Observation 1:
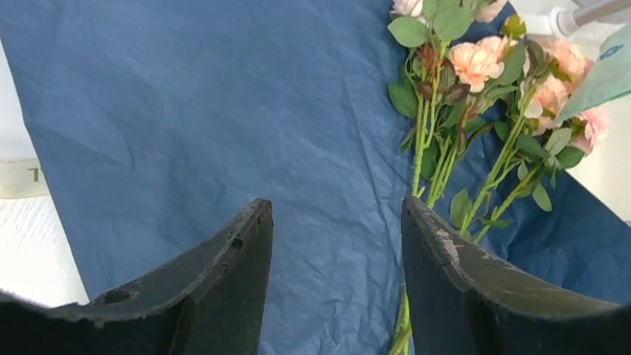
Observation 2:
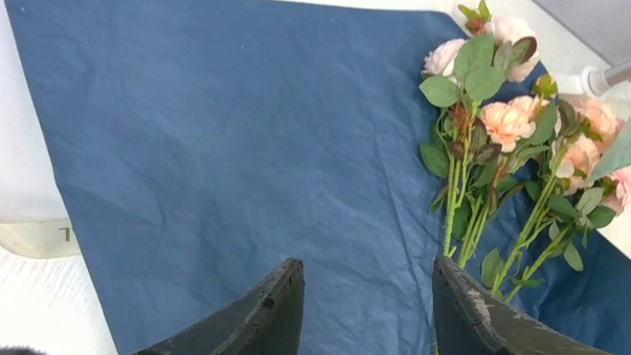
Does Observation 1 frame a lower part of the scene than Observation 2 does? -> yes
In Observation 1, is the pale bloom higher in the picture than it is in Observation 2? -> yes
